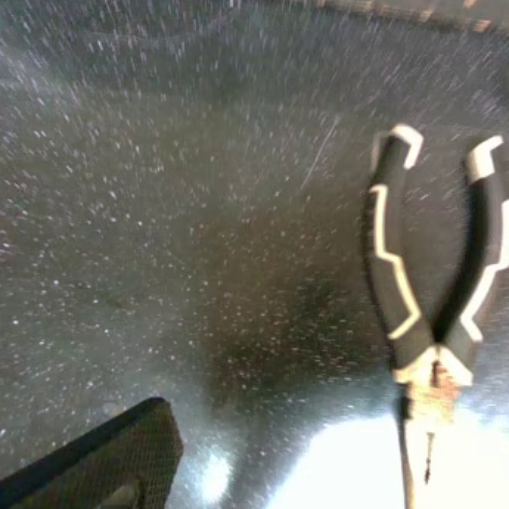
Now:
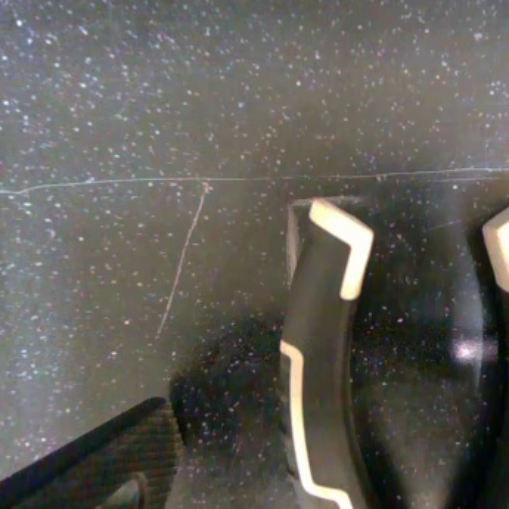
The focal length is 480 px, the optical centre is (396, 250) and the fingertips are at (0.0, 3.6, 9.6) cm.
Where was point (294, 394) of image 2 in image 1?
[379, 206]
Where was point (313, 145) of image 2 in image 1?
[390, 107]
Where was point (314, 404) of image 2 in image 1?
[389, 213]
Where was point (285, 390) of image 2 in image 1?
[372, 207]
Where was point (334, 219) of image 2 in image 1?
[406, 130]
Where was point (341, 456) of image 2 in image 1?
[398, 241]
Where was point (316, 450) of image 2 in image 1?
[387, 235]
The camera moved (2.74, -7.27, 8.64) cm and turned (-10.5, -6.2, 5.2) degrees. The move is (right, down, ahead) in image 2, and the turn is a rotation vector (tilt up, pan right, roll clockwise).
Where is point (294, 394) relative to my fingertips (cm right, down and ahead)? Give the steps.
Match in image 1: (379, 206)
Lens distortion: small
Corrected for the turn = (379, 206) rotated by (10.5, 6.2, -5.2) degrees = (423, 114)
Disparity in y = 114 - 394 = -280 px
Pixels from centre = 114 - 250 = -136 px
Depth = (focal length * move down - pixels from centre * move ahead) / disparity = (480 * (-7.27) - (-136) * 8.64) / (-280) = (-3489.6 - (-1175.04)) / (-280) = -2314.56 / (-280) = 8.3 cm
Right of the camera = (x - centre x) * depth / focal length = (294 - 396) * 8.3 / 480 = -1.8 cm
Down from the camera = (y - centre y) * depth / focal length = (394 - 250) * 8.3 / 480 = 2.5 cm
Offset = (right, down, depth) - fingertips = (-1.8, 2.5, 8.3) - (0.0, 3.6, 9.6) = (-1.8, -1.1, -1.3) cm
Between the fingers? maybe
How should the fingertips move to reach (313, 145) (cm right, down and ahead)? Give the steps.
Match in image 1: (390, 107)
Lens distortion: small
Corrected for the turn = (390, 107) rotated by (10.5, 6.2, -5.2) degrees = (425, 3)
Disparity in y = 3 - 145 = -142 px
Pixels from centre = 3 - 250 = -247 px
Depth = (focal length * move down - pixels from centre * move ahead) / disparity = (480 * (-7.27) - (-247) * 8.64) / (-142) = (-3489.6 - (-2134.08)) / (-142) = -1355.52 / (-142) = 9.5 cm
Right of the camera = (x - centre x) * depth / focal length = (313 - 396) * 9.5 / 480 = -1.6 cm
Down from the camera = (y - centre y) * depth / focal length = (145 - 250) * 9.5 / 480 = -2.1 cm
Offset = (right, down, depth) - fingertips = (-1.6, -2.1, 9.5) - (0.0, 3.6, 9.6) = (-1.6, -5.7, -0.1) cm
Between the fingers? no
